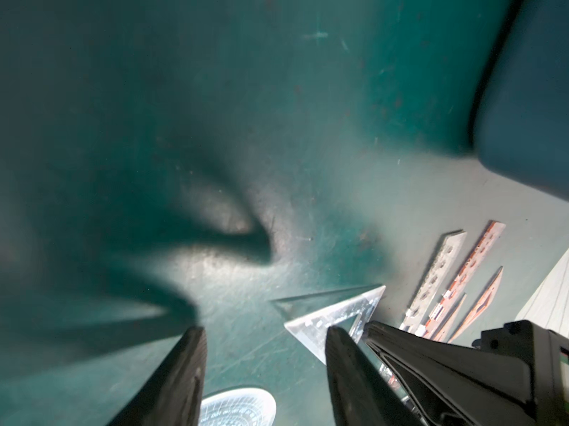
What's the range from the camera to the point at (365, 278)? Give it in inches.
6.1in
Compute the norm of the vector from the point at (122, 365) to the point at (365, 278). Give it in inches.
5.2in
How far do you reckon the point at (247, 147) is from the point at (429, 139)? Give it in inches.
3.9in
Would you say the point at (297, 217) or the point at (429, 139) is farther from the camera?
the point at (429, 139)
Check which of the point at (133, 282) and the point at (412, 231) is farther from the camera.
the point at (412, 231)
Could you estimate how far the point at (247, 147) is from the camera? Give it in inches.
3.0in
